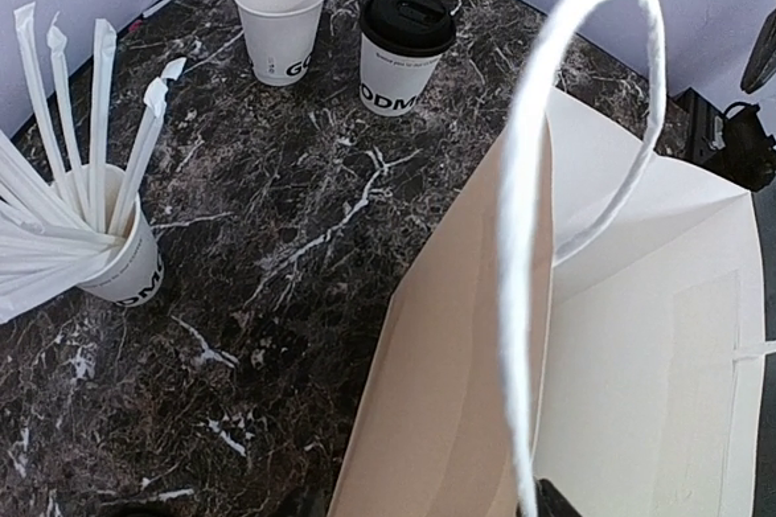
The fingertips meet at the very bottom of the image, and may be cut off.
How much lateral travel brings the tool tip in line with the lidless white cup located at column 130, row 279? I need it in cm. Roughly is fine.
The left/right displacement of the lidless white cup located at column 130, row 279 relative to the tool tip is 20 centimetres to the left.
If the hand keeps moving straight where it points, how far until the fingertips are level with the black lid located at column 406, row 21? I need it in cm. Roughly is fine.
The approach depth from the fingertips to the black lid located at column 406, row 21 is about 34 centimetres.
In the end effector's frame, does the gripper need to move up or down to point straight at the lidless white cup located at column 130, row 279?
In the end effector's frame, the vertical direction toward the lidless white cup located at column 130, row 279 is down.
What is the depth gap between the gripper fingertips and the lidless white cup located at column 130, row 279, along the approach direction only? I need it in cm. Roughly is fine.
To be level with the lidless white cup located at column 130, row 279, the gripper must still advance 19 centimetres.
